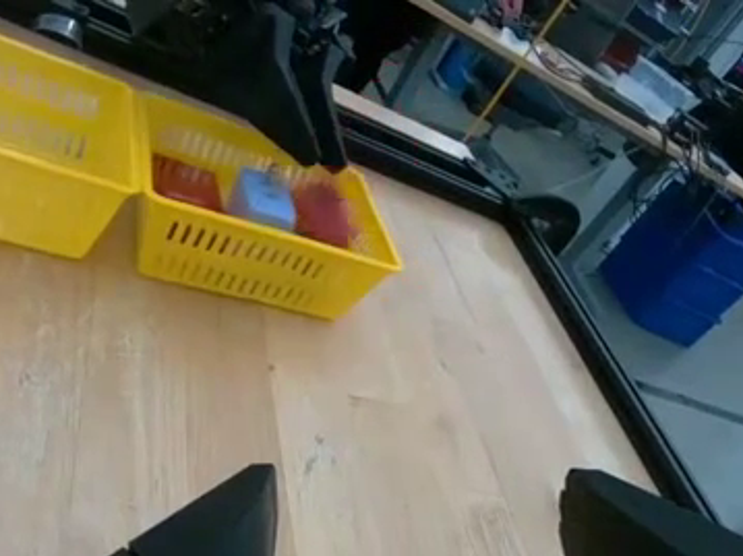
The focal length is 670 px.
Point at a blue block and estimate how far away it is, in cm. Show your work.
Position in the image: (261, 197)
Edges: (233, 188), (294, 208)
Apparent size = sqrt((294 - 233)**2 + (208 - 188)**2) = 64 px
Actual size ~ 3.7 cm
Depth = focal length * actual size / apparent size = 670 * 3.7 / 64 = 38.7 cm
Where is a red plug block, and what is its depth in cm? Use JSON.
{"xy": [185, 182], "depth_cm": 41.1}
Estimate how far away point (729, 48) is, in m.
4.320
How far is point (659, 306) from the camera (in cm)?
304.8
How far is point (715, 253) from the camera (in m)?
2.841
